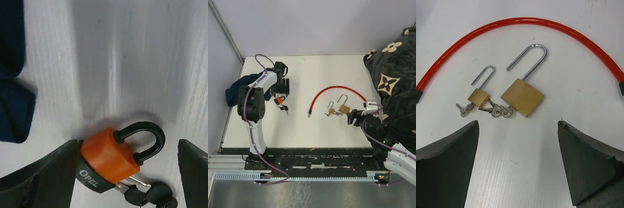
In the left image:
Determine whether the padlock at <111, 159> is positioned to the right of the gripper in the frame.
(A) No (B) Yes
A
